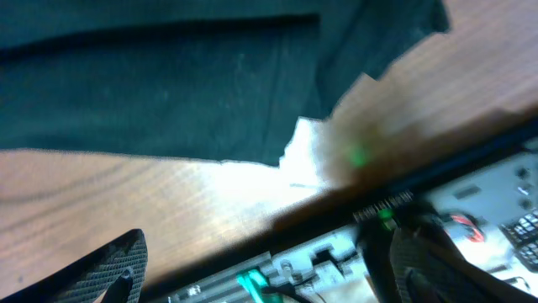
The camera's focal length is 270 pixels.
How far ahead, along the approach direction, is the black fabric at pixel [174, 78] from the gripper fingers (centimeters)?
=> Estimated 7.6 centimeters.
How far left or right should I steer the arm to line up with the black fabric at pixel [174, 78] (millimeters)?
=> 50 millimeters to the left or so.
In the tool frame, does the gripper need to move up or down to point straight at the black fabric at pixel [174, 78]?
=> It's up in the gripper's frame.
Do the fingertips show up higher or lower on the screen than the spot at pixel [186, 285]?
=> The fingertips are higher in the photo.
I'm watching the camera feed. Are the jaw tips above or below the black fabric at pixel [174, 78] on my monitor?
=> The jaw tips appear below the black fabric at pixel [174, 78] in the picture.
